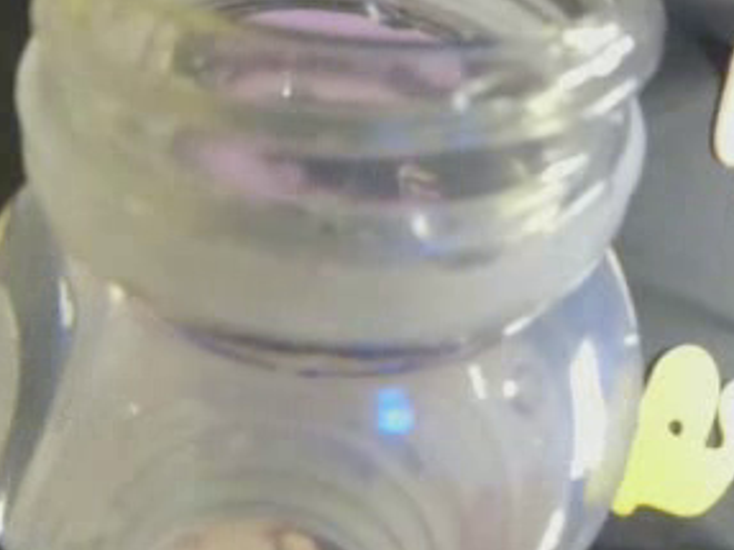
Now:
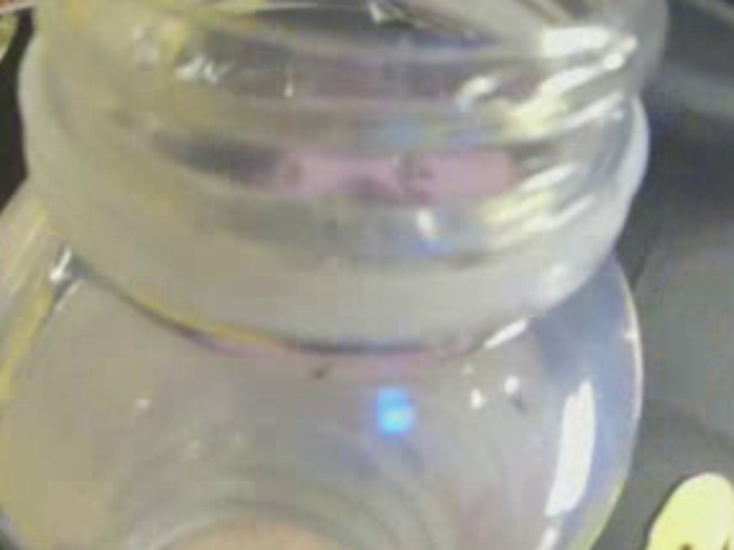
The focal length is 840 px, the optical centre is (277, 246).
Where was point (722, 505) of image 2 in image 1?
[704, 376]
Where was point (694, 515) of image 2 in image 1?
[678, 389]
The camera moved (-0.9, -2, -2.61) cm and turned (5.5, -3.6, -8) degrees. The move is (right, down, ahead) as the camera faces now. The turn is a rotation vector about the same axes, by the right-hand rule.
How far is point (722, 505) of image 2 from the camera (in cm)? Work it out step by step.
Same point in image 1: (704, 376)
Lens distortion: too large to triangulate
Depth by eye ≈ 90.5 cm
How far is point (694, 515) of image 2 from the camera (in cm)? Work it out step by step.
Same point in image 1: (678, 389)
Lens distortion: too large to triangulate
Depth by eye ≈ 89.3 cm
